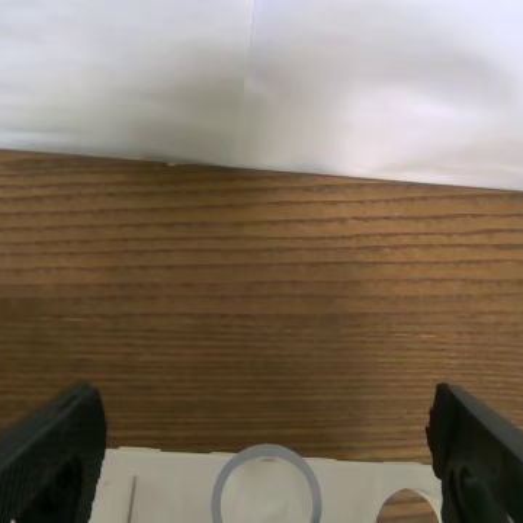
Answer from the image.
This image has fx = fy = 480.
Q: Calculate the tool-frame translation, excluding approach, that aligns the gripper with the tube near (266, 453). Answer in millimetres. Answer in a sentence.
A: The gripper should go 1 millimeter to the left and 85 millimeters down.
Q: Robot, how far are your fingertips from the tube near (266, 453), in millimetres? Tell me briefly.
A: Roughly 104 millimeters.
